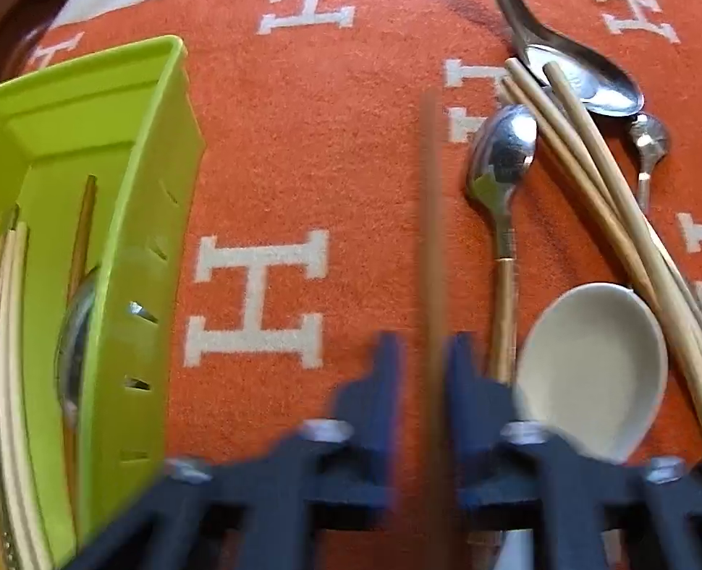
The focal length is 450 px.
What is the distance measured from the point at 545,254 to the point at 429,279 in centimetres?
3.9

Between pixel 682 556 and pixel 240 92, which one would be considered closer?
pixel 682 556

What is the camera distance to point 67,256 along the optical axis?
0.153m

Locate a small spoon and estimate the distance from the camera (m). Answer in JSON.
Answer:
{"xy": [649, 142], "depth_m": 0.138}

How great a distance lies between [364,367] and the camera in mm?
130

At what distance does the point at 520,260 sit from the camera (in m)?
0.135

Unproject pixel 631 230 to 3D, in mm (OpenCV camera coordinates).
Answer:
(91, -16, 124)

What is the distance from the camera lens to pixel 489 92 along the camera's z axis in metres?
0.158

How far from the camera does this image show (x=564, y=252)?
13.4 centimetres

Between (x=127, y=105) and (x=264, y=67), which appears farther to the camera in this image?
(x=264, y=67)

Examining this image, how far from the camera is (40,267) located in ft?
0.501

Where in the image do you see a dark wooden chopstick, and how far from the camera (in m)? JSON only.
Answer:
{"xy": [433, 208], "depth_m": 0.144}

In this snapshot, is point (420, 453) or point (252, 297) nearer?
point (420, 453)

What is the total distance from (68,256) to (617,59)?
25.4cm

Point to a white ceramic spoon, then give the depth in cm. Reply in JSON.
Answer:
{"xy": [593, 367], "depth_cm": 10.6}

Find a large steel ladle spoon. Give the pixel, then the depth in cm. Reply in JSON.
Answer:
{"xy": [585, 79], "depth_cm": 14.9}

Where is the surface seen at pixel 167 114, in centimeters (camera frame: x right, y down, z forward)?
(-5.8, -5.0, 12.3)

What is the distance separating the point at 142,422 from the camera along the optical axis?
11.4cm

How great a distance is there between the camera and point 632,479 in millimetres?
64

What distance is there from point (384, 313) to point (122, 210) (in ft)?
0.264

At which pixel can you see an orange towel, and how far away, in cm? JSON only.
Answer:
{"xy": [331, 107], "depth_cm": 16.3}

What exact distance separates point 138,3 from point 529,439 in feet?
0.953
